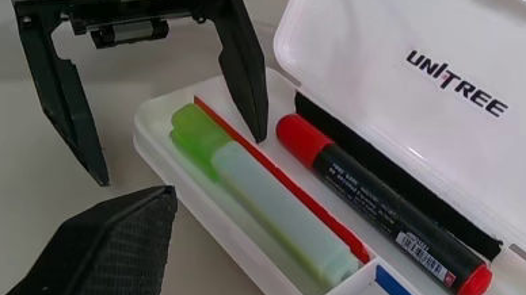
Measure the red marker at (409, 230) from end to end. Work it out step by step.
Real size ≈ 12.3 cm
Edge pixels: (278, 124), (485, 291)
Size in pixels = √((485 - 278)² + (291 - 124)²) = 266 px
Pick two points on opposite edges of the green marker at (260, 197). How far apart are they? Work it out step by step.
Real size ≈ 1.8 cm
Edge pixels: (248, 210), (277, 180)
Size in pixels = √((277 - 248)² + (210 - 180)²) = 42 px
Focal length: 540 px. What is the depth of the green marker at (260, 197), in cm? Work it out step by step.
Depth = focal length × real size / size in pixels = 540 × 1.8 / 42 = 23.1 cm
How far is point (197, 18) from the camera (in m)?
0.268
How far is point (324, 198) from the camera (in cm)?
24.7
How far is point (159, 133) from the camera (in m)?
0.252
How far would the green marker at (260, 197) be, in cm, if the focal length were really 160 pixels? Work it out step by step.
Depth = focal length × real size / size in pixels = 160 × 1.8 / 42 = 6.9 cm
